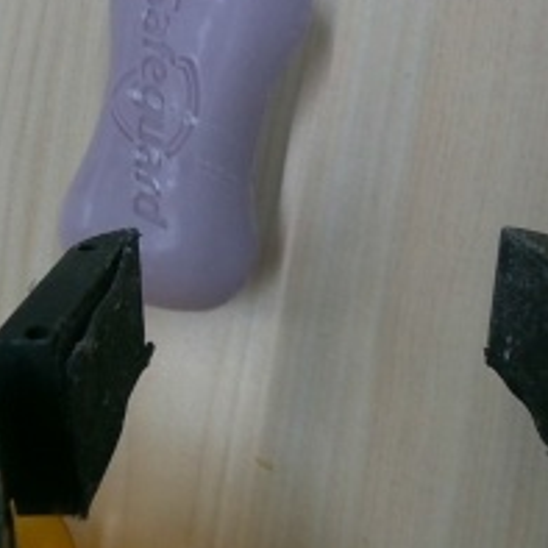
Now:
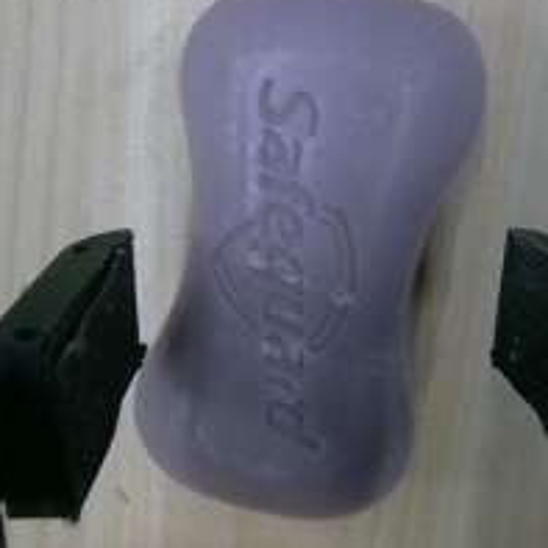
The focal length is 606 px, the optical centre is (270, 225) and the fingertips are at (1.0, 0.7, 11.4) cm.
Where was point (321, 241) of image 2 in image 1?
[177, 81]
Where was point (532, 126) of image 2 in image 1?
[366, 45]
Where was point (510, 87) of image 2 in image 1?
[351, 18]
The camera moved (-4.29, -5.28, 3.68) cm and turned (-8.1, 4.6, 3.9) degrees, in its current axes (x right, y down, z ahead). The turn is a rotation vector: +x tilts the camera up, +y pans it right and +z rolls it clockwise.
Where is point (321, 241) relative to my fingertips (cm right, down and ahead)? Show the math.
Match in image 1: (177, 81)
Lens distortion: small
With the camera's turn undone = (177, 81) rotated by (8.1, -4.6, -3.9) degrees = (108, -8)
Disparity in y = -8 - 241 = -249 px
Pixels from centre = -8 - 225 = -233 px
Depth = (focal length × move down - pixels from centre × move ahead) / disparity = (606 × (-5.28) - (-233) × 3.68) / (-249) = (-3199.68 - (-857.44)) / (-249) = -2342.24 / (-249) = 9.4 cm
Right of the camera = (x - centre x) × depth / focal length = (321 - 270) × 9.4 / 606 = 0.8 cm
Down from the camera = (y - centre y) × depth / focal length = (241 - 225) × 9.4 / 606 = 0.2 cm
Offset = (right, down, depth) - fingertips = (0.8, 0.2, 9.4) - (1.0, 0.7, 11.4) = (-0.2, -0.5, -2.0) cm
If I closed now, would that point be between the fingertips? maybe
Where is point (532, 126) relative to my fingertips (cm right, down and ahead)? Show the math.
Match in image 1: (366, 45)
Lens distortion: small
With the camera's turn undone = (366, 45) rotated by (8.1, -4.6, -3.9) degrees = (305, -56)
Disparity in x = 305 - 532 = -227 px
Pixels from centre = 305 - 270 = 35 px
Depth = (focal length × move right - pixels from centre × move ahead) / disparity = (606 × (-4.29) - 35 × 3.68) / (-227) = (-2599.74 - 128.8) / (-227) = -2728.54 / (-227) = 12.0 cm
Right of the camera = (x - centre x) × depth / focal length = (532 - 270) × 12.0 / 606 = 5.2 cm
Down from the camera = (y - centre y) × depth / focal length = (126 - 225) × 12.0 / 606 = -2.0 cm
Offset = (right, down, depth) - fingertips = (5.2, -2.0, 12.0) - (1.0, 0.7, 11.4) = (4.2, -2.7, 0.6) cm
If I closed now, would that point be between the fingertips? no
